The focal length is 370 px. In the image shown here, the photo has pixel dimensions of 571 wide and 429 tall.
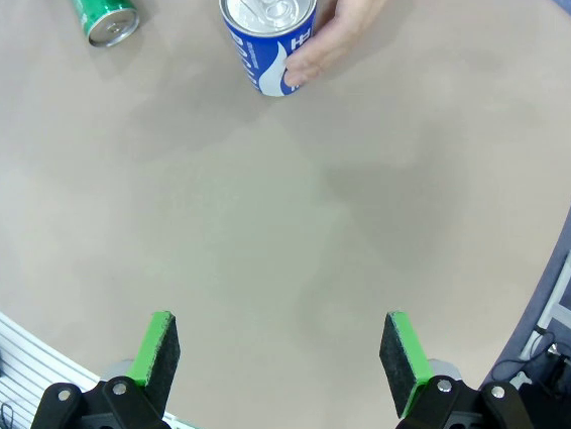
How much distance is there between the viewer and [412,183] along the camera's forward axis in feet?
1.056

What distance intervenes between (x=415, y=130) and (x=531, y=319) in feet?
4.347

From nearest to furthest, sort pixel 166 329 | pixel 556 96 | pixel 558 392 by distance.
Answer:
1. pixel 166 329
2. pixel 556 96
3. pixel 558 392

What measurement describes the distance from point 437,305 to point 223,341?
215 mm

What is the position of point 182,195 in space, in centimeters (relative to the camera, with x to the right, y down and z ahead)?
(-9.4, -1.8, 32.7)

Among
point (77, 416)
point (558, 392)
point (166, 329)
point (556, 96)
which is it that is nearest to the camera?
point (77, 416)

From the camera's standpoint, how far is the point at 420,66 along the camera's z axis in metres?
0.309

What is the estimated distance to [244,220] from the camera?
32.9cm

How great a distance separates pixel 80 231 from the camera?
334mm

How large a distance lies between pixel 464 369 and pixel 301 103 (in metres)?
0.323

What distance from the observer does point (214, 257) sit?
0.333 metres

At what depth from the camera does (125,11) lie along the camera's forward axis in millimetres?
274

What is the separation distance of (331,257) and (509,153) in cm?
20.8

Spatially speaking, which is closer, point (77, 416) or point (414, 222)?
point (77, 416)

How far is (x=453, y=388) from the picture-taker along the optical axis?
0.086m

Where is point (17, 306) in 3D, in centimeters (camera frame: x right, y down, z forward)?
(-32.1, 10.6, 34.9)

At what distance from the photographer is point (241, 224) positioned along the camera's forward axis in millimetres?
329

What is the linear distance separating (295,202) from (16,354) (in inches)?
23.34

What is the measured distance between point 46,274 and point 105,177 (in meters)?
0.134

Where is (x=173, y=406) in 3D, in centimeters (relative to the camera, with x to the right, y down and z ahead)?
(-12.5, 21.1, 35.6)

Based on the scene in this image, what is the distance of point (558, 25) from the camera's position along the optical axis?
0.297 metres

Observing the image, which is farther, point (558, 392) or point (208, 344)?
point (558, 392)
